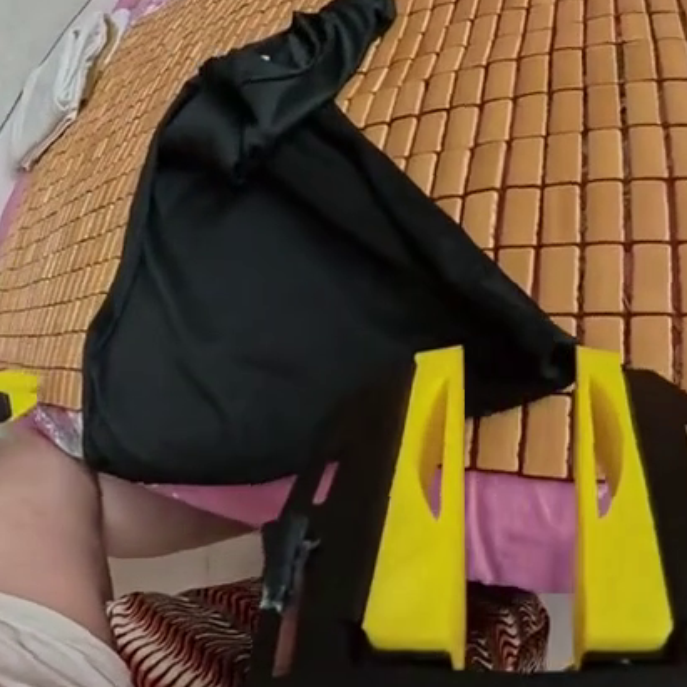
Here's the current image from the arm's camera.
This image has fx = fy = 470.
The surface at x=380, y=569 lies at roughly 69 mm from the camera.
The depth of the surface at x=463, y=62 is 323 mm.
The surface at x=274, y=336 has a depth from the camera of 329 mm.
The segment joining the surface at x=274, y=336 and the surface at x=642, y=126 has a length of 274 mm.
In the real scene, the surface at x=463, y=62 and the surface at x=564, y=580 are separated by 367 mm, point to point.
